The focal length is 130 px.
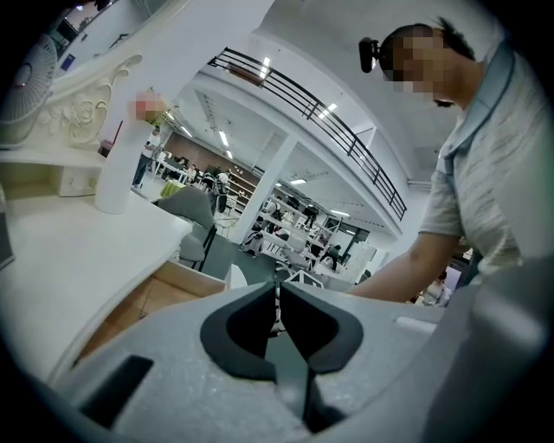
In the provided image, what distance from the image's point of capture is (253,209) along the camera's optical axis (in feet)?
8.10

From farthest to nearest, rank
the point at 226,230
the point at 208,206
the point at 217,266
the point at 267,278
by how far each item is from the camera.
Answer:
the point at 226,230 > the point at 267,278 > the point at 217,266 > the point at 208,206

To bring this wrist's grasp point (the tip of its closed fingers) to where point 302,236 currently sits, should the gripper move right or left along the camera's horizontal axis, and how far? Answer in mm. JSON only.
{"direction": "right", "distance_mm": 505}

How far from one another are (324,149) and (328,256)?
10.937 ft

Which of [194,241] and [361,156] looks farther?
[361,156]

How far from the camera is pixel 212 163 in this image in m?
4.89

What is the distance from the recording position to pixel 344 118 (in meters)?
3.42

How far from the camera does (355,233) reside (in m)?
5.75

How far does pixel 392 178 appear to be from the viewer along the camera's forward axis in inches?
148.49

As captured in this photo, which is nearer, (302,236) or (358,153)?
(302,236)

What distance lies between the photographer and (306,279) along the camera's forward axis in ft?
0.78

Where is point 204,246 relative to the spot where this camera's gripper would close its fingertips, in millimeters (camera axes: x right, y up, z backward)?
(-618, -182, -891)

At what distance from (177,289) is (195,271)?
0.08 metres

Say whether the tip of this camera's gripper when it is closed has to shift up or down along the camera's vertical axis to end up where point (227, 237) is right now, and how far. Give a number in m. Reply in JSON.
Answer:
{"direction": "down", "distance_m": 0.355}

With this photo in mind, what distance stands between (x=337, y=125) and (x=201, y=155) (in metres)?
5.09

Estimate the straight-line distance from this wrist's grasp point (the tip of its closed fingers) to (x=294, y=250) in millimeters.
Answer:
2589

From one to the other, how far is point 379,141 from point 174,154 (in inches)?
307.24

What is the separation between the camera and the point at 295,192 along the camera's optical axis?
5.07 meters

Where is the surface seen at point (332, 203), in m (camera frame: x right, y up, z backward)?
(2.244, 0.586, -5.087)

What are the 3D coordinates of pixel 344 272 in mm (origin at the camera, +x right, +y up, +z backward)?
(2536, -2072, -4493)

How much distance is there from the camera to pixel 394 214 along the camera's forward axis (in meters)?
3.69

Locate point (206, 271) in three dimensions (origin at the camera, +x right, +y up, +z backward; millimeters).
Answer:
(-814, -609, -1330)

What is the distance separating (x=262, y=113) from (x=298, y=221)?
2.36m

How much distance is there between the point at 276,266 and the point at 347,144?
347.0cm

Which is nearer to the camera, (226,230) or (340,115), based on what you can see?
(226,230)

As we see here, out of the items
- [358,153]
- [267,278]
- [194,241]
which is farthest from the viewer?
[358,153]

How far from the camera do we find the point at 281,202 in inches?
108.86
